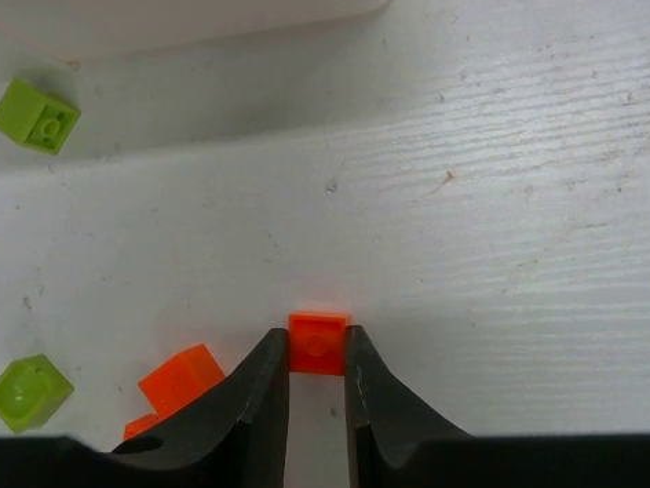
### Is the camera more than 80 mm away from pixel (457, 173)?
Yep.

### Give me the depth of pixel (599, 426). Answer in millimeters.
138 mm.

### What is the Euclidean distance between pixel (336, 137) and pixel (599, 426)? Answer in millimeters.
105 mm.

